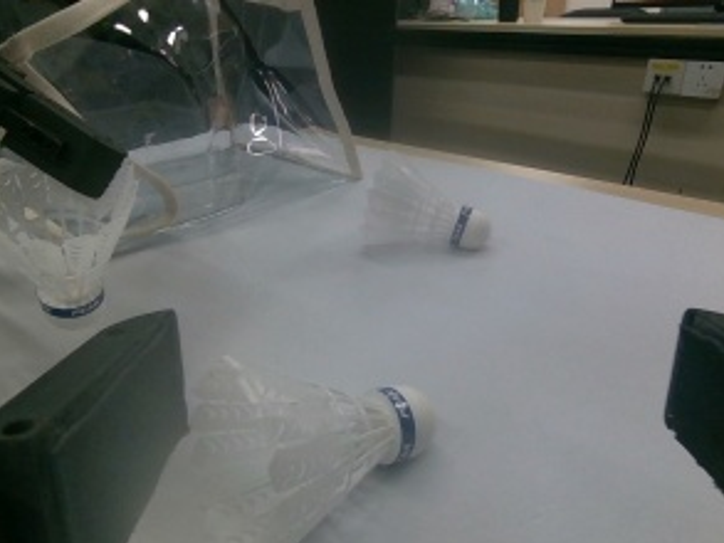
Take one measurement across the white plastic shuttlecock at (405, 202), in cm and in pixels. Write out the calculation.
Real size ~ 6.5 cm
Endpoints: (368, 200), (469, 206)
Apparent size = sqrt((469 - 368)**2 + (206 - 200)**2) = 101 px
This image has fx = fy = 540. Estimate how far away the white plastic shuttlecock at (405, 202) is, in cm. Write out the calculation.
Depth = focal length * real size / apparent size = 540 * 6.5 / 101 = 34.8 cm
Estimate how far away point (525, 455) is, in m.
0.192
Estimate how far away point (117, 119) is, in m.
0.335
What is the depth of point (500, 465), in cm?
18.9
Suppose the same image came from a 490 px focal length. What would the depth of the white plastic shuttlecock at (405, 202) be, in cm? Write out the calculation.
Depth = focal length * real size / apparent size = 490 * 6.5 / 101 = 31.5 cm
